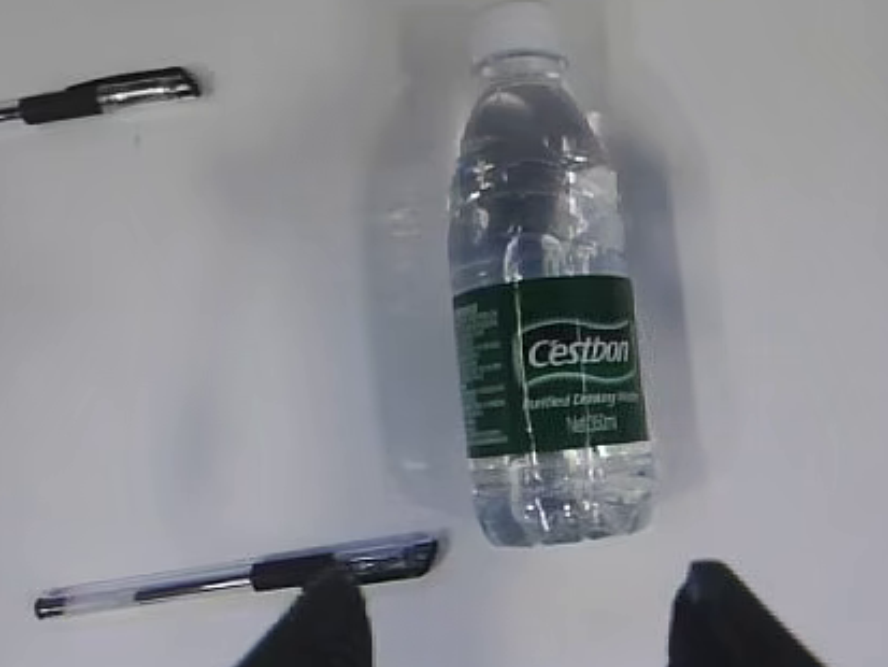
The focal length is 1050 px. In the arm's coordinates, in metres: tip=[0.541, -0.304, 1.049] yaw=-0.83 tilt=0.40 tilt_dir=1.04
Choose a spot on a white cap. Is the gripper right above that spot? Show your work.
White cap: pixel (514, 26)
Where the gripper would land: (582, 429)
Gap right in the image ≈ -0.023 m
Gap up in the image ≈ 0.128 m
Image right, in the arm's axes = (cos(yaw), sin(yaw)) = (cos(-0.83), sin(-0.83)) = (0.675, -0.738)
Image up, in the arm's axes = (-sin(yaw), cos(yaw)) = (0.738, 0.675)
Move = gap right × image right + gap up × image up = -0.023 × (0.675, -0.738) + 0.128 × (0.738, 0.675) = (0.079, 0.103) m
Goal = tip + move = (0.541, -0.304) + (0.079, 0.103) = (0.620, -0.201) m
Distance to move = √(0.079² + 0.103²) = 0.130 m
Lined up (within 0.02 m)? 0.130 ≥ 0.02, so no
